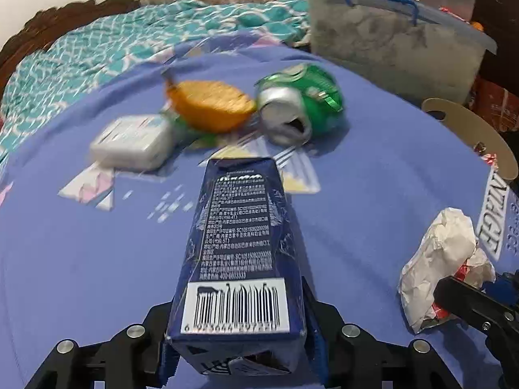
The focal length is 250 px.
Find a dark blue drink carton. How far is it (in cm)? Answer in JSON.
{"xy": [238, 306], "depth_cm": 7.3}
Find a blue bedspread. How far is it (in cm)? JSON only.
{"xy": [49, 268], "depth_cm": 17.4}
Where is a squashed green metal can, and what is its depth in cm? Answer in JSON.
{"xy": [298, 100], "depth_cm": 18.7}
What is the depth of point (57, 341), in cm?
13.4
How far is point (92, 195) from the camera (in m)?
0.22
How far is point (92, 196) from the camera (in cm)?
22.2
